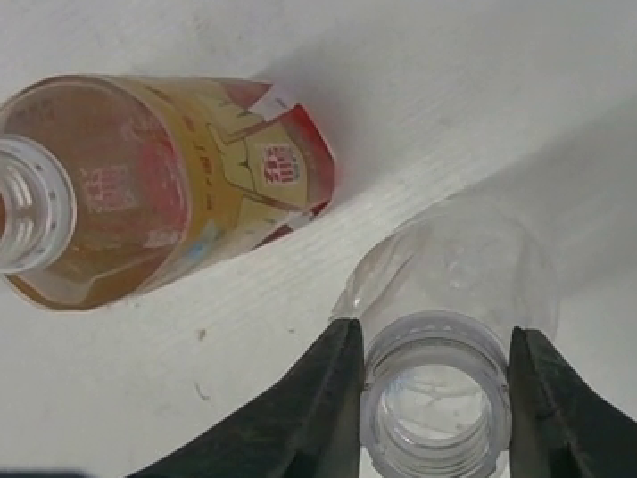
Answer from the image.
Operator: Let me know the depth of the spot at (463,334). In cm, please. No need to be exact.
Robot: 13 cm.
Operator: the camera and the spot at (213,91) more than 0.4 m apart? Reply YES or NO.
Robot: NO.
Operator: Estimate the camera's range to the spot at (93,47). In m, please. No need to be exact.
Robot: 0.36 m.
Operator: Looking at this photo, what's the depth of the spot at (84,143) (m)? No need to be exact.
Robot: 0.20 m.
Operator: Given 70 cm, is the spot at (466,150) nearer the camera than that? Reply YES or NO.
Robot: YES.
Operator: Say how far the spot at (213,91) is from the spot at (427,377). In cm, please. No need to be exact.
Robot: 15 cm.
